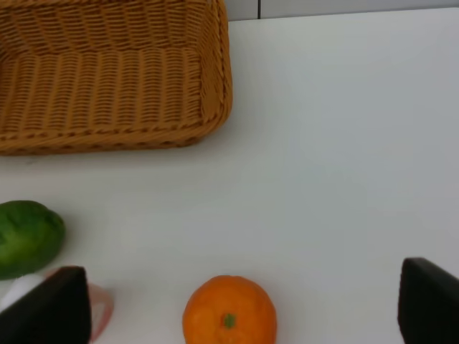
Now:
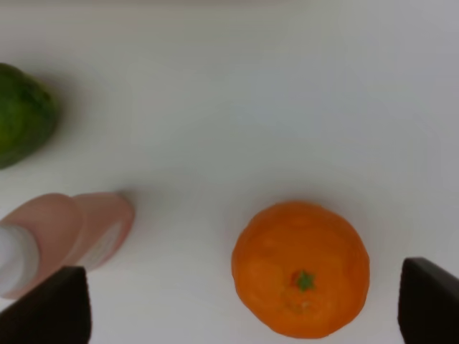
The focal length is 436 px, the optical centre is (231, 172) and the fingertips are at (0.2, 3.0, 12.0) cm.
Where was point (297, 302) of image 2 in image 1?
[225, 337]
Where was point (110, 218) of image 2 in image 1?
[98, 296]
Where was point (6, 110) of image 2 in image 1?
[35, 224]
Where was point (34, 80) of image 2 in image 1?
[53, 211]
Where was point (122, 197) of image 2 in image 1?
[106, 291]
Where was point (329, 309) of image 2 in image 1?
[247, 340]
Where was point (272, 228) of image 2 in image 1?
[207, 291]
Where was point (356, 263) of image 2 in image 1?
[263, 307]
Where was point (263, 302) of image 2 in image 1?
[202, 341]
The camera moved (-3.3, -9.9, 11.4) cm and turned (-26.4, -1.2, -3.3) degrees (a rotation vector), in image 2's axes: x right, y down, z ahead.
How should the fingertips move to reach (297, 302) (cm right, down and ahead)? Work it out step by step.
In image 1: (225, 337)
Lens distortion: small
With the camera's turn undone = (225, 337) rotated by (26.4, 1.2, 3.3) degrees = (231, 128)
Parallax in y = 128 - 302 = -174 px
Pixels from centre = 128 - 172 = -44 px
Depth = (focal length × move down - pixels from centre × move ahead) / parallax = (436 × (-9.9) - (-44) × 11.4) / (-174) = (-4316.4 - (-501.6)) / (-174) = -3814.8 / (-174) = 21.9 cm
Right of the camera = (x - centre x) × depth / focal length = (297 - 231) × 21.9 / 436 = 3.3 cm
Down from the camera = (y - centre y) × depth / focal length = (302 - 172) × 21.9 / 436 = 6.5 cm
Offset = (right, down, depth) - fingertips = (3.3, 6.5, 21.9) - (0.2, 3.0, 12.0) = (3.1, 3.5, 9.9) cm
Is that point where the fingertips would close? no
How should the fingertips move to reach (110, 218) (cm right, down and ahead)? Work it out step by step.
In image 1: (98, 296)
Lens distortion: small
With the camera's turn undone = (98, 296) rotated by (26.4, 1.2, 3.3) degrees = (109, 84)
Parallax in y = 84 - 218 = -134 px
Pixels from centre = 84 - 172 = -88 px
Depth = (focal length × move down - pixels from centre × move ahead) / parallax = (436 × (-9.9) - (-88) × 11.4) / (-134) = (-4316.4 - (-1003.2)) / (-134) = -3313.2 / (-134) = 24.7 cm
Right of the camera = (x - centre x) × depth / focal length = (110 - 231) × 24.7 / 436 = -6.9 cm
Down from the camera = (y - centre y) × depth / focal length = (218 - 172) × 24.7 / 436 = 2.6 cm
Offset = (right, down, depth) - fingertips = (-6.9, 2.6, 24.7) - (0.2, 3.0, 12.0) = (-7.1, -0.4, 12.7) cm
Is that point where the fingertips would close? no
